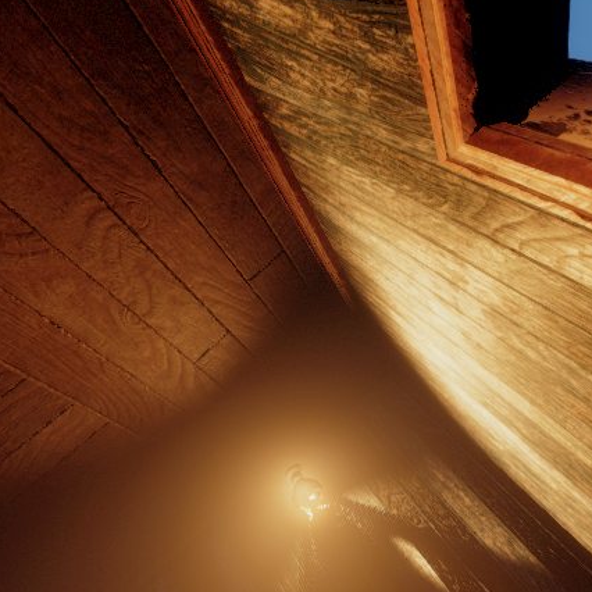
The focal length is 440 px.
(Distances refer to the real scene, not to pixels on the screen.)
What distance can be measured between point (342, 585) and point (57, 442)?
2.30 meters

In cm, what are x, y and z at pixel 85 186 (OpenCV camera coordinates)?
(-102, -53, 230)

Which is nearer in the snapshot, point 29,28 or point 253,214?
point 29,28

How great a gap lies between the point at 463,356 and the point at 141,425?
2.30 m

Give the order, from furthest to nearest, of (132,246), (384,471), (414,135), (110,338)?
(384,471) > (110,338) > (132,246) > (414,135)

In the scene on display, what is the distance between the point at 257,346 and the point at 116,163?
1.65 m

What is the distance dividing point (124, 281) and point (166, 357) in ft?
2.17

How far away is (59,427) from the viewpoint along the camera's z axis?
9.55 feet

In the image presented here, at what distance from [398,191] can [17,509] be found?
3222 millimetres

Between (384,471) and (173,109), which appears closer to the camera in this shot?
(173,109)

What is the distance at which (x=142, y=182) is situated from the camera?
2420 millimetres

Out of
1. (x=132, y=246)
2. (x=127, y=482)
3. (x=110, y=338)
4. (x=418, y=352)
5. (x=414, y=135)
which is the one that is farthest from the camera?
(x=127, y=482)

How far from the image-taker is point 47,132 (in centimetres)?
212

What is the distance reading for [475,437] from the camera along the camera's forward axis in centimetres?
329

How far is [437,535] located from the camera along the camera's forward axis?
3.22 meters

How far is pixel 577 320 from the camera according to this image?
3.96 ft

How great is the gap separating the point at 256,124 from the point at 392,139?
1.13 metres

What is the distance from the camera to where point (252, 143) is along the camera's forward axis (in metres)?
2.55

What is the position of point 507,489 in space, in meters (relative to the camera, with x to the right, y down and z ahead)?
(1.61, 1.48, 3.20)

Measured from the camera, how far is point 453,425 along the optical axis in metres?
3.67

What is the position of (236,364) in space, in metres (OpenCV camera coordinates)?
(-0.44, 0.53, 3.42)

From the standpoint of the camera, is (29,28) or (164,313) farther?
(164,313)

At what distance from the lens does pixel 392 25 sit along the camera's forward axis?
3.52 ft
